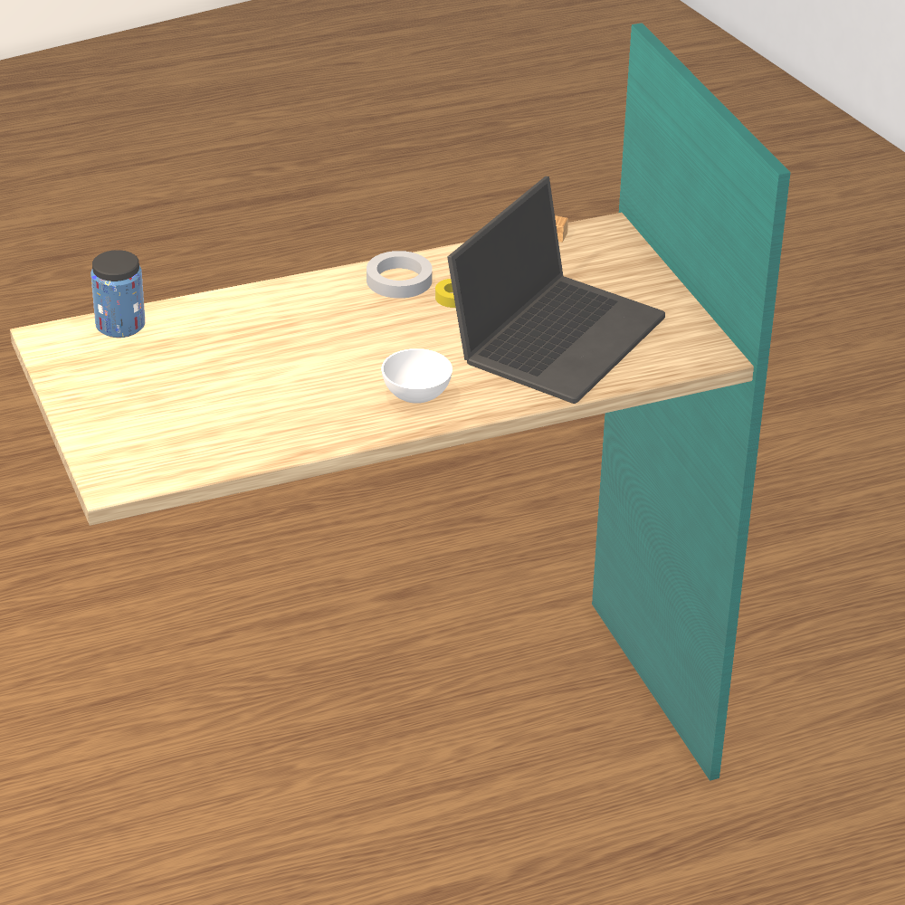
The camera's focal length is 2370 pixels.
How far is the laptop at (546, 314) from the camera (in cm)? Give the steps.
Real size ≈ 30.6 cm
Edges: (476, 232), (600, 378)
Apparent size = sqrt((600 - 476)^2 + (378 - 232)^2) = 192 px
Depth = focal length * real size / apparent size = 2370 * 30.6 / 192 = 377.7 cm
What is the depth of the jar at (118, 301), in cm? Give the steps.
Real size ≈ 14.1 cm
Edges: (114, 250), (121, 336)
Apparent size = sqrt((121 - 114)^2 + (336 - 250)^2) = 86 px
Depth = focal length * real size / apparent size = 2370 * 14.1 / 86 = 388.6 cm
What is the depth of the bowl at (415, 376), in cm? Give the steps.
Real size ≈ 10.7 cm
Edges: (383, 376), (451, 376)
Apparent size = 451 - 383 = 68 px
Depth = focal length * real size / apparent size = 2370 * 10.7 / 68 = 372.9 cm
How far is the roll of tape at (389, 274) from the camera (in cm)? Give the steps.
Real size ≈ 11.0 cm
Edges: (366, 274), (432, 274)
Apparent size = 432 - 366 = 66 px
Depth = focal length * real size / apparent size = 2370 * 11.0 / 66 = 395.0 cm
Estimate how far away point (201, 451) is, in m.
3.622
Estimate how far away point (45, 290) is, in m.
5.667
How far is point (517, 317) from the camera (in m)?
3.913
